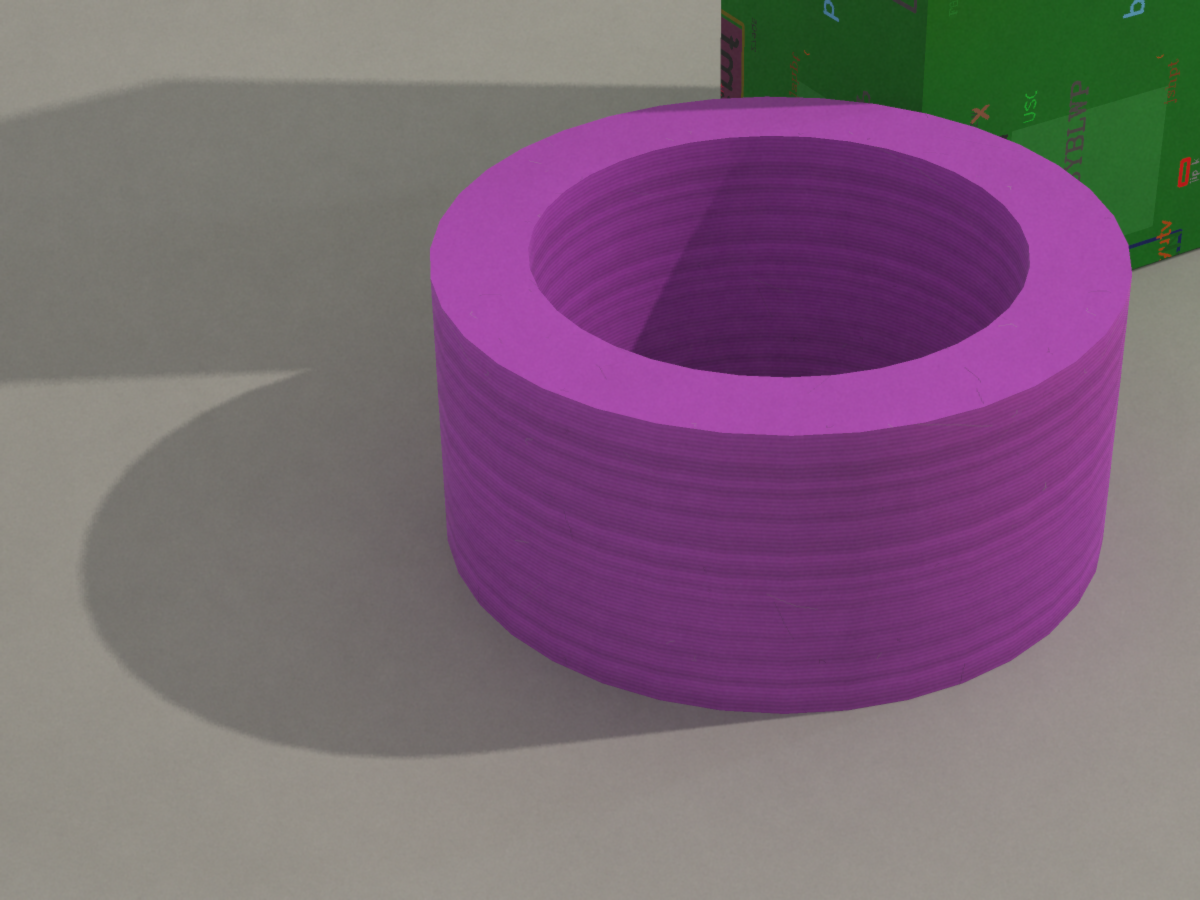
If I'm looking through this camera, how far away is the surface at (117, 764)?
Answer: roughly 35.7 centimeters
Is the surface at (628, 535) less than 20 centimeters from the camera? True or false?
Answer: false
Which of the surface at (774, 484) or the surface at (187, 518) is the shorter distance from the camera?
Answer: the surface at (774, 484)
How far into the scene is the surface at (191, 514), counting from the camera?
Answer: roughly 40.9 centimeters
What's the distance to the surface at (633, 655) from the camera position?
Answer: roughly 36.5 centimeters
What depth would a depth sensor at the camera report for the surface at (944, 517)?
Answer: roughly 35.0 centimeters
